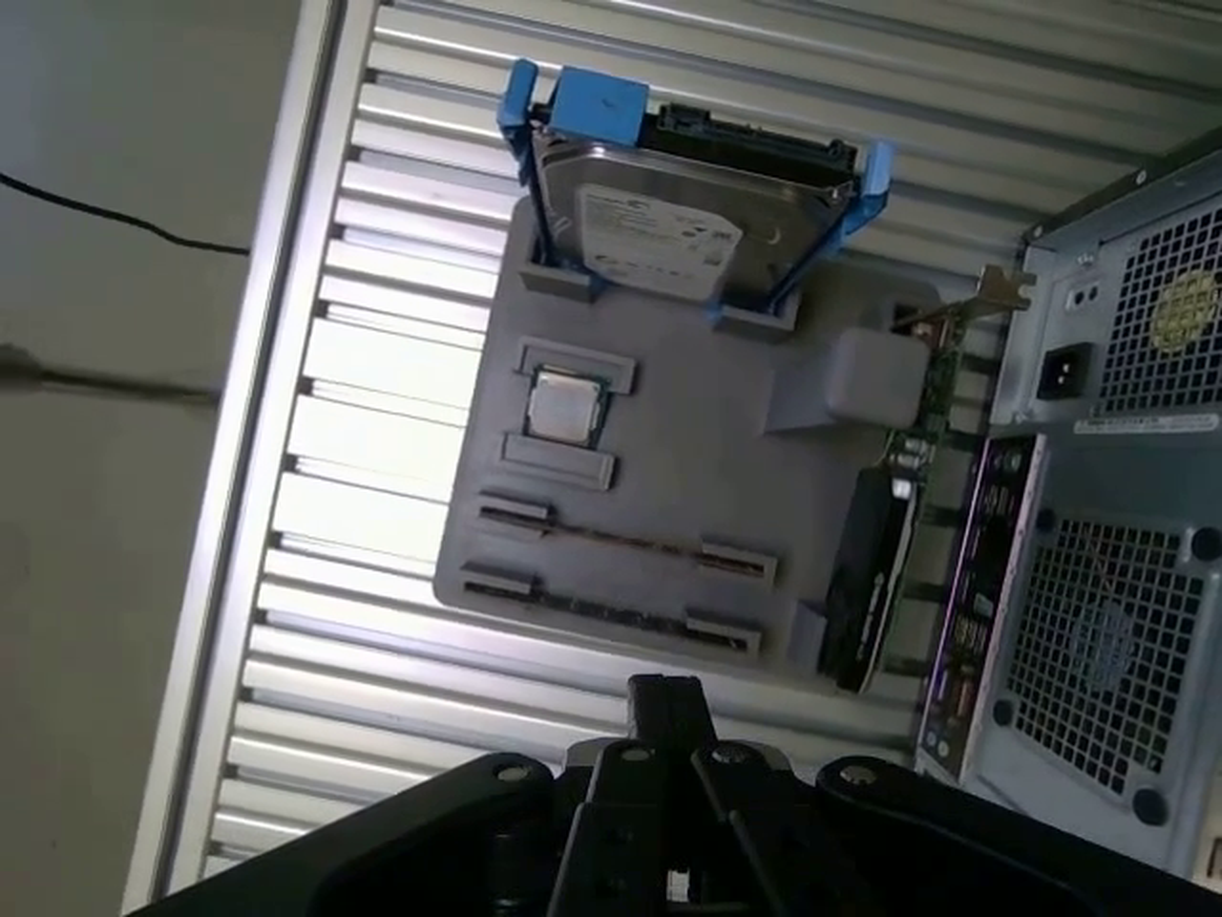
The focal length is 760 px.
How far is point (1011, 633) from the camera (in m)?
0.317
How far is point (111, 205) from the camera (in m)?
1.177
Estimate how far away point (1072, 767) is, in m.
0.264
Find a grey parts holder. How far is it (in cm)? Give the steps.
Pixel: (680, 535)
Edges: (640, 649), (711, 321)
Span in the image = √((711 - 640)² + (649 - 321)²) = 336 px
True span ≈ 16.5 cm
Distance from the camera = focal length · true span / span in the image = 760 · 16.5 / 336 = 37.3 cm
